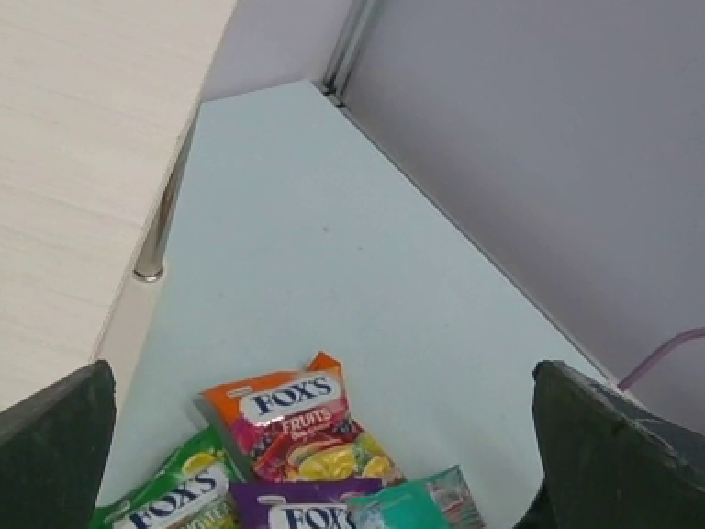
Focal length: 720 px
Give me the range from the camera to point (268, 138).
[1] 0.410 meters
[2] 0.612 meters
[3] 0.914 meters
[3] 0.914 meters
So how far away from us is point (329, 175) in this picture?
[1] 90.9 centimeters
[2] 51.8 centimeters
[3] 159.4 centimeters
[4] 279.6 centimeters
[1] 90.9 centimeters
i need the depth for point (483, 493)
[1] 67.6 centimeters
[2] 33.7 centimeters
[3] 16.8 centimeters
[1] 67.6 centimeters
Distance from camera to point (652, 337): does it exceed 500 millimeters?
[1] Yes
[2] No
[1] Yes
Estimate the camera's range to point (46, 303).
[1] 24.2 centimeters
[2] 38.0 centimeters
[1] 24.2 centimeters
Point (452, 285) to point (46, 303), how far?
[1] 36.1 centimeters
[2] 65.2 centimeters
[2] 65.2 centimeters
